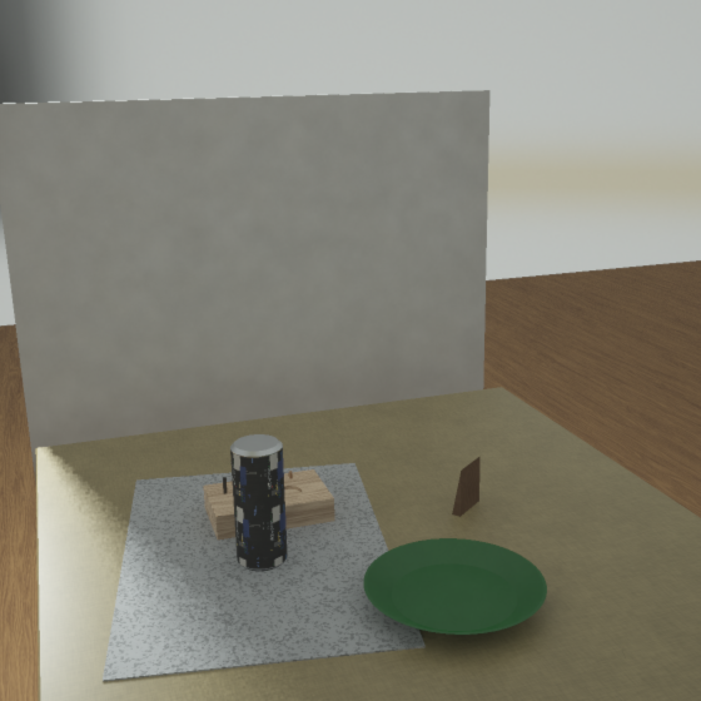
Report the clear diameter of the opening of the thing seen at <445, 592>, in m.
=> 0.169
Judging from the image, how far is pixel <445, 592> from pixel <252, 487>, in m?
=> 0.216
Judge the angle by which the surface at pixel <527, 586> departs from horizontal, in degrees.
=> 31
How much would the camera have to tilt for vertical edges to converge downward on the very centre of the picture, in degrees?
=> 73
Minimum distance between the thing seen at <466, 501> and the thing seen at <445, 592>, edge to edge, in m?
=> 0.093
